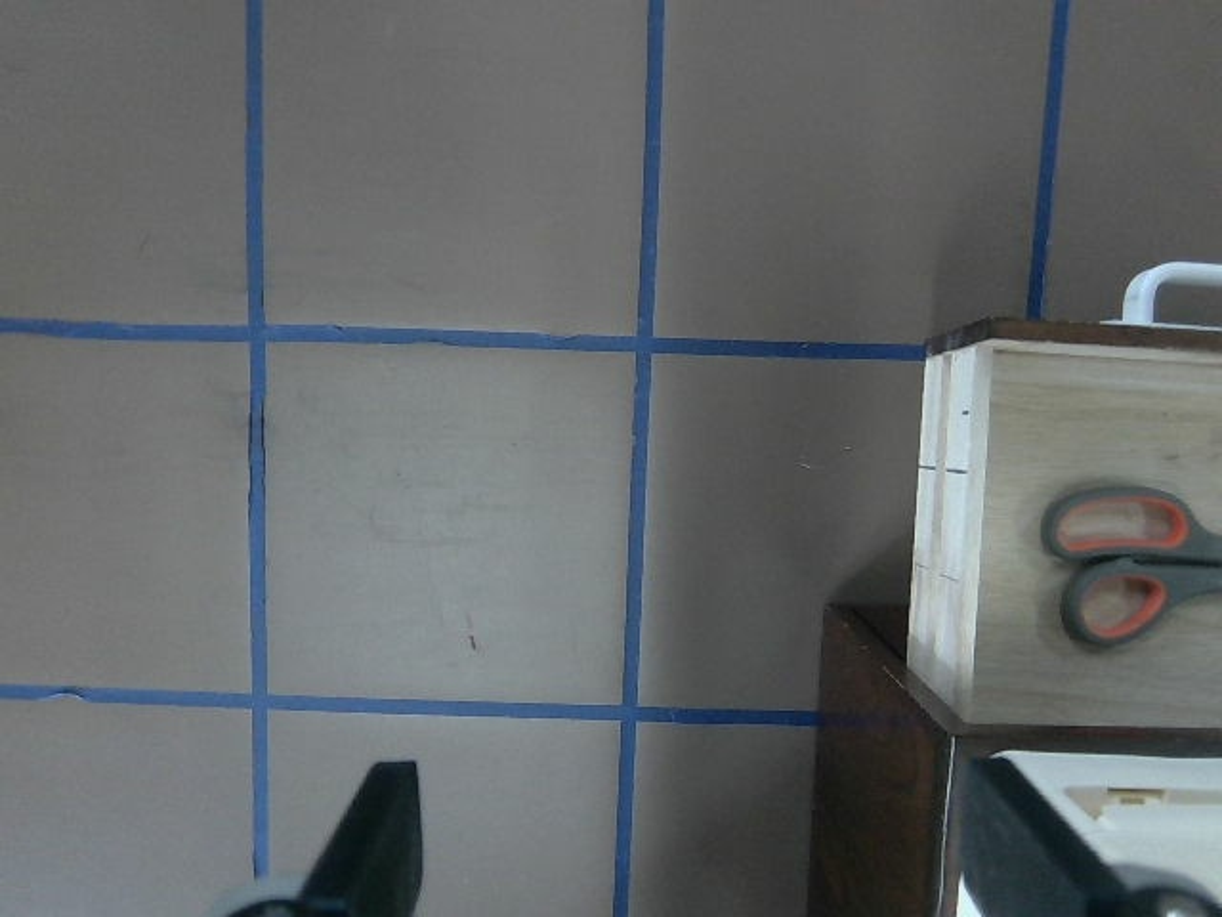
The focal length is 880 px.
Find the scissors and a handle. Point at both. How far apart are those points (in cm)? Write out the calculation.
Scissors: pixel (1148, 558), depth ~ 43.3 cm
Handle: pixel (1177, 272), depth ~ 40.0 cm
Offset across the image ~ 13.4 cm
Depth offset = 43.3 - 40.0 = 3.3 cm
Total distance = sqrt(offset across the image**2 + depth offset**2) = sqrt(13.4**2 + 3.3**2) = 13.8 cm
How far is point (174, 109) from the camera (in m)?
0.53
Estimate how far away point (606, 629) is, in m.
0.57
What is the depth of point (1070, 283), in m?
0.55
